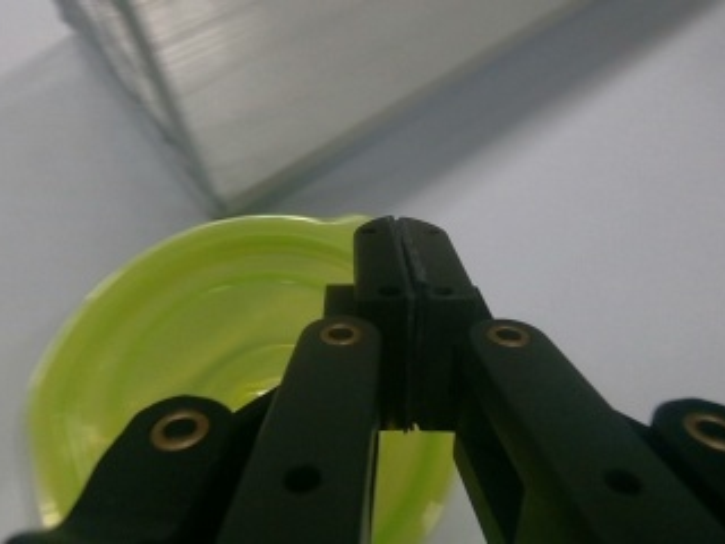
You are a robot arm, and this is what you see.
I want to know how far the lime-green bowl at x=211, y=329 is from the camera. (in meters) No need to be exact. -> 0.17
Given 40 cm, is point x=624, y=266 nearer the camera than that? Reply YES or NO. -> YES.
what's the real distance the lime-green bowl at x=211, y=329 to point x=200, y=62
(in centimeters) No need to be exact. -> 14
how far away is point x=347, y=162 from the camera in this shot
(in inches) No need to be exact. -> 9
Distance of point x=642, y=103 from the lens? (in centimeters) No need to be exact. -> 25
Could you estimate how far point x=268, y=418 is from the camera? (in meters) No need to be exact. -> 0.06
